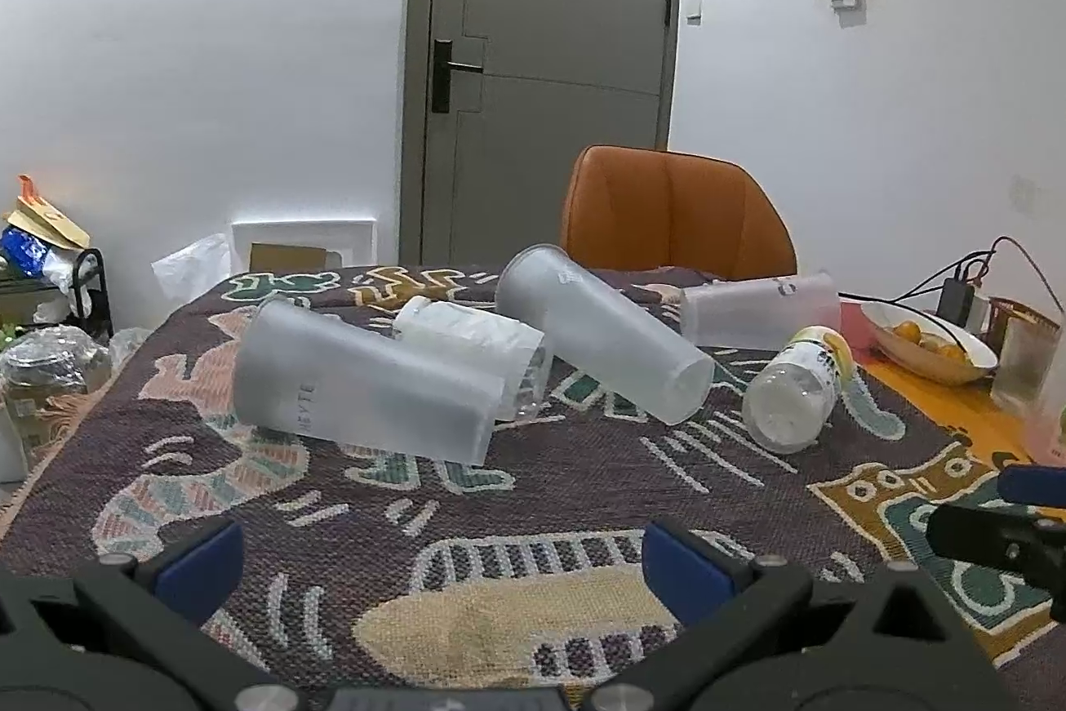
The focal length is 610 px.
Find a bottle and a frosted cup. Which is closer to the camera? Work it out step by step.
Bottle: at (789, 402), depth ≈ 35.5 cm
Frosted cup: at (595, 329), depth ≈ 42.3 cm
Depths: 35.5 < 42.3
Closer to the camera: bottle
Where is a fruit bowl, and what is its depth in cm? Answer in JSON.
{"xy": [952, 373], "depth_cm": 49.8}
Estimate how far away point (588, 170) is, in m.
0.92
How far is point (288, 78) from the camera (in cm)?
158.5
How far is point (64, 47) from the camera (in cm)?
139.5
